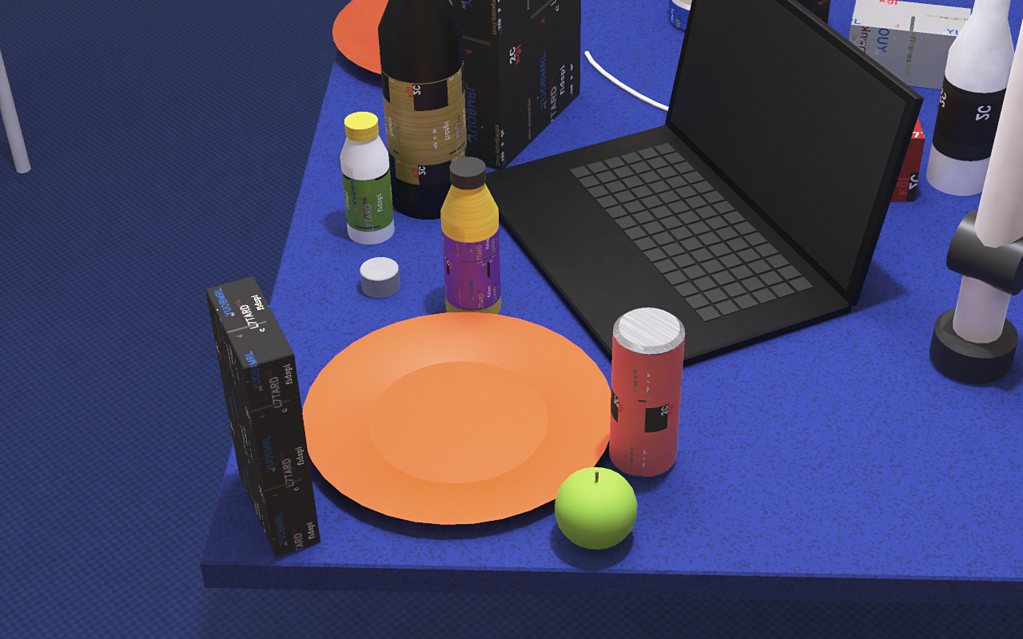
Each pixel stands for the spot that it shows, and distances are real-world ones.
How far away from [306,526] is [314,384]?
167mm

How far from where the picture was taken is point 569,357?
1.285 meters

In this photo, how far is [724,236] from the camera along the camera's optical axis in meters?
1.416

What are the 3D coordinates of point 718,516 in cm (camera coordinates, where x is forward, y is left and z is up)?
(115.8, -15.7, -15.0)

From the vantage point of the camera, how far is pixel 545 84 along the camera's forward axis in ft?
5.108

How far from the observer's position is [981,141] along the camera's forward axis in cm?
144.4

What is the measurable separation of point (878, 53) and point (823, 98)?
0.338m

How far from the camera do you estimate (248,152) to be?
3064 mm

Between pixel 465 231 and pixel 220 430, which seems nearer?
pixel 465 231

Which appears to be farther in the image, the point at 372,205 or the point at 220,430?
the point at 220,430

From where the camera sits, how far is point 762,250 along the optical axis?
4.585 ft

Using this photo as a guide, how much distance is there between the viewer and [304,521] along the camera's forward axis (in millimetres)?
1124

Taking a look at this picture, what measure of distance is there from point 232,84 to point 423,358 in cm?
211.6

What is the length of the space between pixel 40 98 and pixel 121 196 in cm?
44.6

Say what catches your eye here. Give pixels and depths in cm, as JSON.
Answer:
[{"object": "bottle", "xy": [471, 241], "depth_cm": 128.6}]

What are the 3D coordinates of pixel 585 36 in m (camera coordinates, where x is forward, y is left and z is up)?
(1.742, -0.084, 0.323)

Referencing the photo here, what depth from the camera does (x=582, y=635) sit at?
6.891 feet

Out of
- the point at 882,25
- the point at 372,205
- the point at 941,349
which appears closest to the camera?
the point at 941,349
